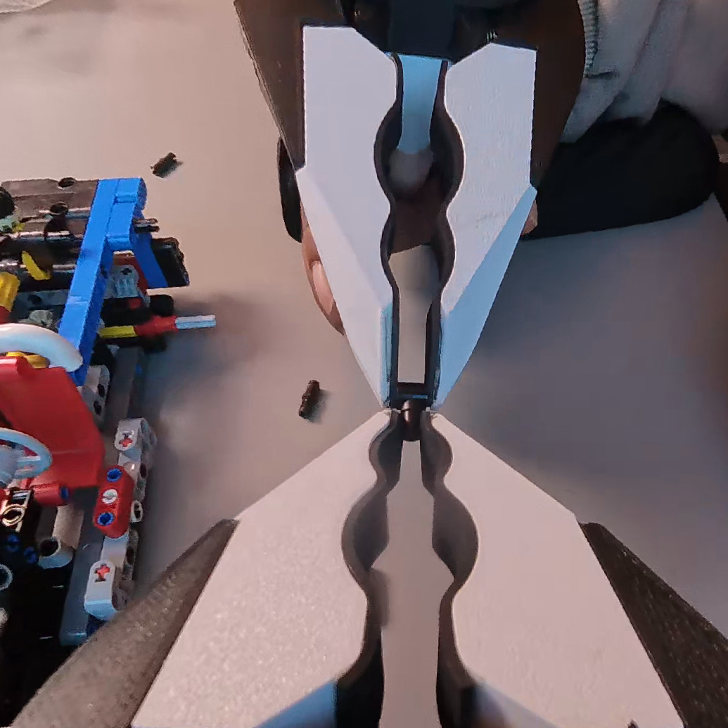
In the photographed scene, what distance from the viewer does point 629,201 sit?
0.932 feet

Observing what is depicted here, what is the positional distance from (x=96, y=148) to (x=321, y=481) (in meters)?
0.32

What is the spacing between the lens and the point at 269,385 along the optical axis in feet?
0.79

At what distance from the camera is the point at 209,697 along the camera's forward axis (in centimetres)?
6.3

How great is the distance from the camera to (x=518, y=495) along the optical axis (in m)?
0.10

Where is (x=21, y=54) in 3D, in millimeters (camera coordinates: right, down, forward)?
(-220, -193, 444)

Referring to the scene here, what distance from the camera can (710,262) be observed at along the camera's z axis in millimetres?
269

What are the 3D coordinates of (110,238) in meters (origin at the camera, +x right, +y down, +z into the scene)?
(-0.091, -0.041, 0.232)

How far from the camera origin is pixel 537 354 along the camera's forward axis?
0.24 metres

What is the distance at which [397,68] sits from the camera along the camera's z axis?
17.0cm

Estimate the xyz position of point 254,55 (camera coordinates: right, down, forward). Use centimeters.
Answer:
(-2.6, -7.7, 17.1)

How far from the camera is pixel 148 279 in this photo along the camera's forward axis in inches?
10.36

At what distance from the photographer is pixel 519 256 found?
282mm
